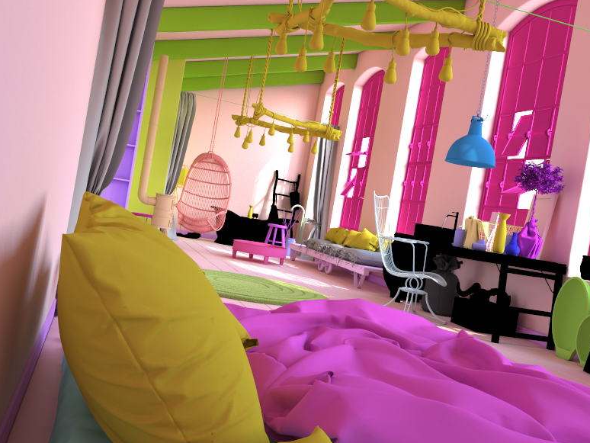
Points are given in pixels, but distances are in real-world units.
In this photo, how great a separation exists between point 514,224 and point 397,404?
20.7 ft

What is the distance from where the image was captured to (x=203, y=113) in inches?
575

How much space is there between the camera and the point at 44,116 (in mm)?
1805

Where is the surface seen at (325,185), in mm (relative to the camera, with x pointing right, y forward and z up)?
(595, 13429, 711)

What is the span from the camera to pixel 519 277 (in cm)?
715

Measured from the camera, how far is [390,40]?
216 inches

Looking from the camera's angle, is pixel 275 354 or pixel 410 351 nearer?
pixel 275 354

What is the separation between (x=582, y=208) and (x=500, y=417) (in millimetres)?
4943

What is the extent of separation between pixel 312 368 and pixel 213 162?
9134mm

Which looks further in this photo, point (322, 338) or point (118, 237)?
point (322, 338)

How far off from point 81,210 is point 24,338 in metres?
0.58

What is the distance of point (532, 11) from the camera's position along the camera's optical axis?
26.4 ft

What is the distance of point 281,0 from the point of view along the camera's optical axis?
8.38 metres

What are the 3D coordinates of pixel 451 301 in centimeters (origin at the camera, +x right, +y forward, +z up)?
(177, 769, -90)

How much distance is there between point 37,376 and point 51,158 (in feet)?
3.66

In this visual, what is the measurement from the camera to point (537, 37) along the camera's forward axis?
311 inches

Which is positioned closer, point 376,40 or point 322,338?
point 322,338

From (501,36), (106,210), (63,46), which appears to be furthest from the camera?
(501,36)

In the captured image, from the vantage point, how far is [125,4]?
14.7ft

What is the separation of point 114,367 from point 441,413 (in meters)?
0.94

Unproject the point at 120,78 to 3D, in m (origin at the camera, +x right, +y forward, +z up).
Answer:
(-1.17, 4.48, 0.95)

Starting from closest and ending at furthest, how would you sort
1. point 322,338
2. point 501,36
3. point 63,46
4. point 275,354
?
point 63,46, point 275,354, point 322,338, point 501,36

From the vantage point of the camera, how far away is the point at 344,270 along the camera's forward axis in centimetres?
1194
